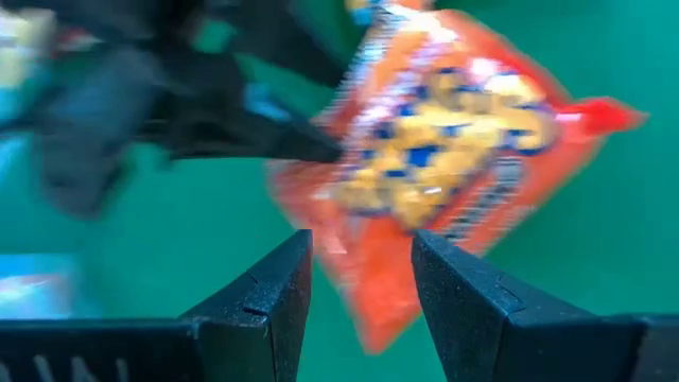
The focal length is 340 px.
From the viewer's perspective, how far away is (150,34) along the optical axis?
127mm

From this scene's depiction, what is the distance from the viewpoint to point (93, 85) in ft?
0.32

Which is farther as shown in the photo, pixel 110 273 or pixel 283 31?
pixel 110 273

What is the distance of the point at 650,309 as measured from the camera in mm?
142

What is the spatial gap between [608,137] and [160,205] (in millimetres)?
286

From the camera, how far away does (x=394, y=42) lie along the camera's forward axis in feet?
0.51

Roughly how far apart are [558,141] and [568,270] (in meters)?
0.06

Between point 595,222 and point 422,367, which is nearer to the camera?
point 595,222

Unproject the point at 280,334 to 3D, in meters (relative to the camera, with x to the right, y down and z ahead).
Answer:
(-0.011, 0.028, 0.067)

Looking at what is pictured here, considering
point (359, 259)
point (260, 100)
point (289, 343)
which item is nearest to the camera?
point (289, 343)

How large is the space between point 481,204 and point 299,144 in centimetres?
8.3

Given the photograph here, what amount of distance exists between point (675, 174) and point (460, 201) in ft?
0.28

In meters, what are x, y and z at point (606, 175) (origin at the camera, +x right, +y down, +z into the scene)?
(0.118, -0.007, 0.150)

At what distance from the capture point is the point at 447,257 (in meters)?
0.08

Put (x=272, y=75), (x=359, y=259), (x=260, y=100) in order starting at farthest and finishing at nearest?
(x=272, y=75) → (x=359, y=259) → (x=260, y=100)

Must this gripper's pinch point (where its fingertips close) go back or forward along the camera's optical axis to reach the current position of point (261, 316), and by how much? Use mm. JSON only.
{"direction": "back", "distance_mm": 51}

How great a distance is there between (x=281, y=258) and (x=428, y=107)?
10.1 cm

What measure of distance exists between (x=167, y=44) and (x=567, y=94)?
17.3 centimetres

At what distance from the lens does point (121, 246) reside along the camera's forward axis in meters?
0.29

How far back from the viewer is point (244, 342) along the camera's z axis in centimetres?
4.8

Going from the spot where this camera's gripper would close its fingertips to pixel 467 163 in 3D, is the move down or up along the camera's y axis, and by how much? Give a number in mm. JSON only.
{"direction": "up", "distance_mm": 30}

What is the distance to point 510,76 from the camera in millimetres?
139

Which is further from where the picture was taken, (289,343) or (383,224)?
(383,224)

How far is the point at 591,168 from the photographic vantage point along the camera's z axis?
0.500 ft

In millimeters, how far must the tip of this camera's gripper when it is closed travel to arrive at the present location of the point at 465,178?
61

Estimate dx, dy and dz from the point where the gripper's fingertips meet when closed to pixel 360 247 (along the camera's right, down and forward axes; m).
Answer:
(0.001, 0.009, 0.058)

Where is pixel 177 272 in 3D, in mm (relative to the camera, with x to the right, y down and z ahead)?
(-120, 61, 258)
